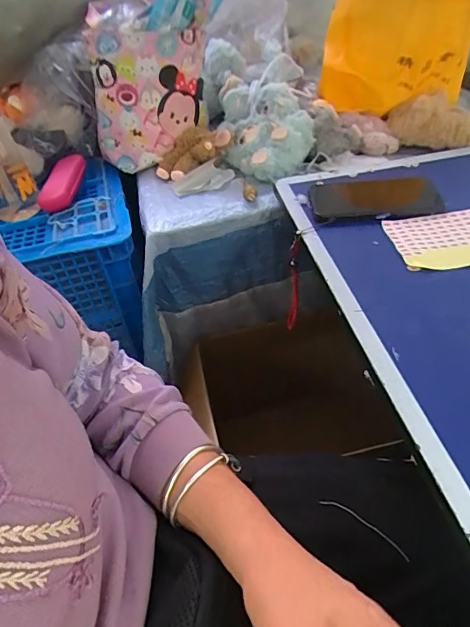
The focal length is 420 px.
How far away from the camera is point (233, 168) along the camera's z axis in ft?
2.286

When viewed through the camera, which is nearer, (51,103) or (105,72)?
(105,72)

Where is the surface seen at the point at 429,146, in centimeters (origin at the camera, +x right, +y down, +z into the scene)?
(31.5, -27.0, 68.0)

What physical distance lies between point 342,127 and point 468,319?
0.407 meters

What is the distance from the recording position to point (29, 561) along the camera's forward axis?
199mm

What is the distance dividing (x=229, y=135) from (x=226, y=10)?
1.087 feet

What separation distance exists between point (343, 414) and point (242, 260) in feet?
1.442

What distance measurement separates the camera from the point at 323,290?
0.724 metres

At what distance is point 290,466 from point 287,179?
1.288ft

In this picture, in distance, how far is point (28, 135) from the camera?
2.251 ft

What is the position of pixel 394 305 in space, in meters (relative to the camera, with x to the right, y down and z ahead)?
(0.166, -0.008, 0.437)

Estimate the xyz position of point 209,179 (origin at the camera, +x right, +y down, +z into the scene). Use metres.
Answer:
(-0.040, -0.212, 0.663)

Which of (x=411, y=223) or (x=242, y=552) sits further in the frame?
(x=411, y=223)

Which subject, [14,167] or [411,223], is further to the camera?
[14,167]

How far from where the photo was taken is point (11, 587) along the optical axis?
19.0 cm

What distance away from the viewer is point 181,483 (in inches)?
12.53

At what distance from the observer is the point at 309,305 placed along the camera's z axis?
78.2 centimetres

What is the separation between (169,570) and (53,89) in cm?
77.5

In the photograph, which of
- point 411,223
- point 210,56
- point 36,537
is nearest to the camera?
point 36,537

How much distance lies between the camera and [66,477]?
229 millimetres

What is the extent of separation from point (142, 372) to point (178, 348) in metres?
0.389

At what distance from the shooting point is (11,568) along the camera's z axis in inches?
7.59

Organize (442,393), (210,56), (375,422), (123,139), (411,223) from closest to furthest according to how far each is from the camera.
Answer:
(442,393), (411,223), (123,139), (210,56), (375,422)
